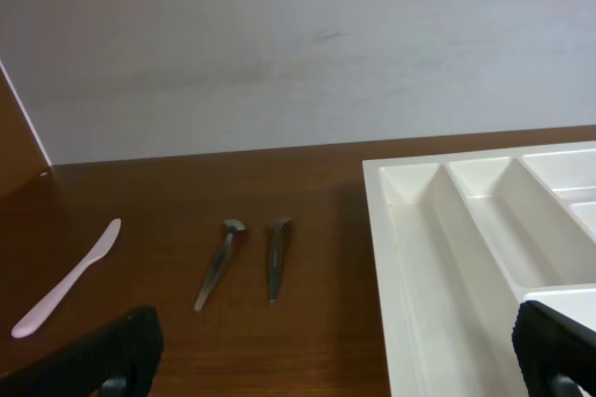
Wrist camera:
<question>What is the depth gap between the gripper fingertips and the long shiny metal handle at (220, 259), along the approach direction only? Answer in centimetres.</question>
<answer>24.6 cm forward.</answer>
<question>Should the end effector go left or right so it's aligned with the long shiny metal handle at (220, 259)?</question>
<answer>Left for the long shiny metal handle at (220, 259).</answer>
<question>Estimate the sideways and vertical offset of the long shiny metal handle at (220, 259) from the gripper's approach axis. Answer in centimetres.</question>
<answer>It's 12.5 cm left and 16.2 cm down in the gripper's frame.</answer>
